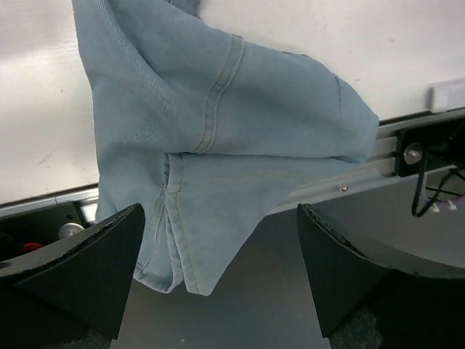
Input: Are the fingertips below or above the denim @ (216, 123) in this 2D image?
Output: Below.
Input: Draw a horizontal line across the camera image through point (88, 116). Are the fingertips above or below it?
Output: Below.
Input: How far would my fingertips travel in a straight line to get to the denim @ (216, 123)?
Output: 11 centimeters.
